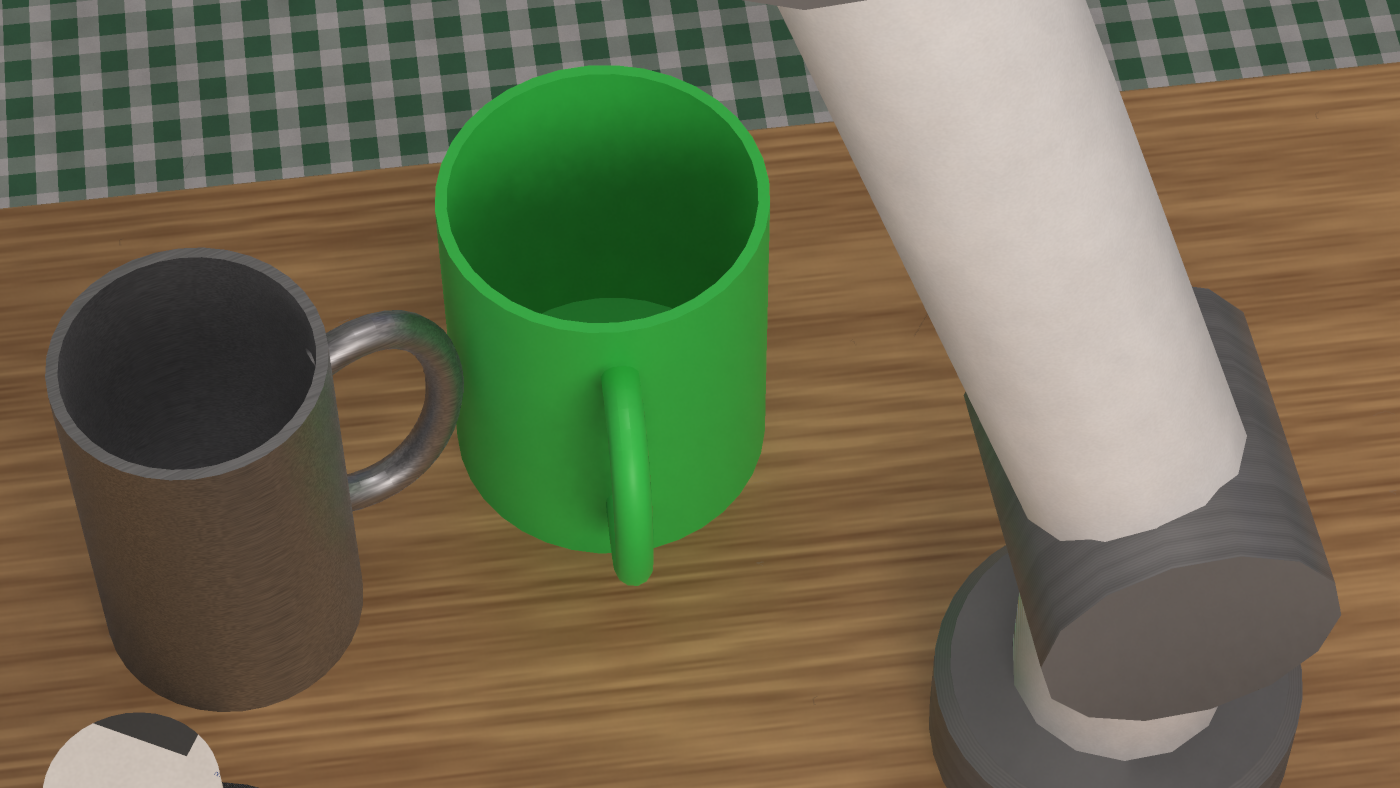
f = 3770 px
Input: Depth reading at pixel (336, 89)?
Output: Its depth is about 2134 millimeters.
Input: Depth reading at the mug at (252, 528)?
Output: Its depth is about 928 millimeters.
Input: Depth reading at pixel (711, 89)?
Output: Its depth is about 2133 millimeters.
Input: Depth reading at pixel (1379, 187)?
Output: Its depth is about 1094 millimeters.
